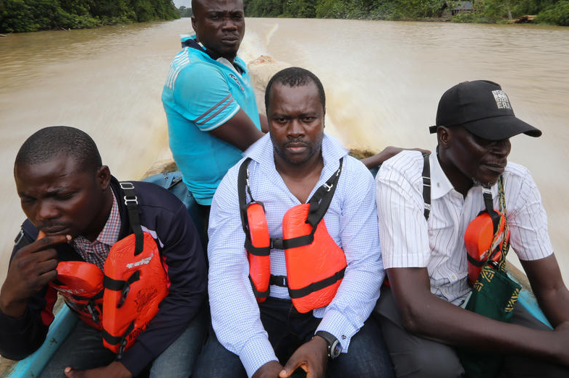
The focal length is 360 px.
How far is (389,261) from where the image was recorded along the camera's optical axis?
4.36 ft

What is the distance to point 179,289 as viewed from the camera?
149cm

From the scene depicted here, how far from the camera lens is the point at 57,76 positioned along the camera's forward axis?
27.4 ft

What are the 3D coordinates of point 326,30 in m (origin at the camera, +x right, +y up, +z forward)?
(2.33, 8.63, 19.07)

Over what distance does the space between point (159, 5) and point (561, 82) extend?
161ft

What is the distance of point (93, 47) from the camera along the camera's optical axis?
1299 cm

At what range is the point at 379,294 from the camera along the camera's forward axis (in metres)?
1.53

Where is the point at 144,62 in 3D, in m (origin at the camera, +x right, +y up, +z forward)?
(-3.98, 3.63, 10.29)

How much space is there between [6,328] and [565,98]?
22.3 feet

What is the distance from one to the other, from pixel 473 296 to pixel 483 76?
654 cm

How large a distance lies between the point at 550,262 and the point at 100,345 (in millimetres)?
1814

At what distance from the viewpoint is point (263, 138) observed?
1600mm

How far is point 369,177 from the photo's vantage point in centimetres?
155

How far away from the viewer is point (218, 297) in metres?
1.39

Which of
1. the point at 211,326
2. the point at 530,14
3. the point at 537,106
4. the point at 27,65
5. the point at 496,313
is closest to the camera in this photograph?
the point at 496,313

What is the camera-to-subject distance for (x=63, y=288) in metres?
1.34

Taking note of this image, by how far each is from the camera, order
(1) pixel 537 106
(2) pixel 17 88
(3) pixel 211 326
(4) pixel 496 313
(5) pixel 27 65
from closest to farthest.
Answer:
(4) pixel 496 313, (3) pixel 211 326, (1) pixel 537 106, (2) pixel 17 88, (5) pixel 27 65

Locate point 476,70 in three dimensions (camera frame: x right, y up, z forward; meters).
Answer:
(3.97, 2.45, 7.11)

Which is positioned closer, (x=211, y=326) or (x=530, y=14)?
(x=211, y=326)

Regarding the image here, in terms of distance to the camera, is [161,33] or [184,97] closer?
[184,97]

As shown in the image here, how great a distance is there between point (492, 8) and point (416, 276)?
25.6 metres

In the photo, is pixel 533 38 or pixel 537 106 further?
pixel 533 38

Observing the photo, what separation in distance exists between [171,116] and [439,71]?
7.26 m
